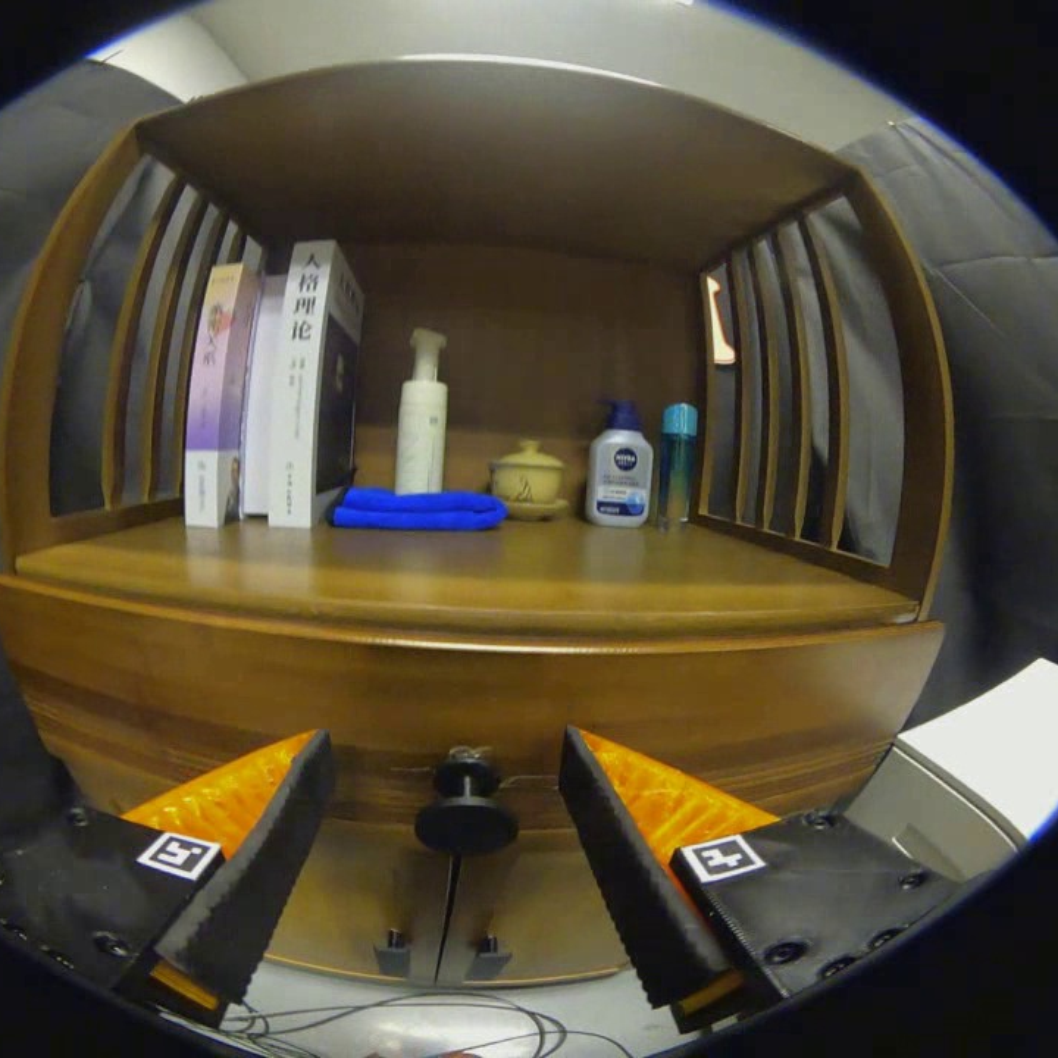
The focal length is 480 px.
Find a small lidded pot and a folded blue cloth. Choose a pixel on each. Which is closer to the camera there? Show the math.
Small lidded pot: at (528, 479), depth ≈ 42.6 cm
Folded blue cloth: at (418, 510), depth ≈ 36.5 cm
Comparison: 36.5 < 42.6
Closer: folded blue cloth
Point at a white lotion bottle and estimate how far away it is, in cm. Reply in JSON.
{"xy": [620, 470], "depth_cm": 42.8}
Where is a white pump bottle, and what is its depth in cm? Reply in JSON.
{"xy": [422, 416], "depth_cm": 40.8}
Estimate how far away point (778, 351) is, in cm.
33.3
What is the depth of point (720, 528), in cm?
44.3
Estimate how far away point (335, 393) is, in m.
0.395
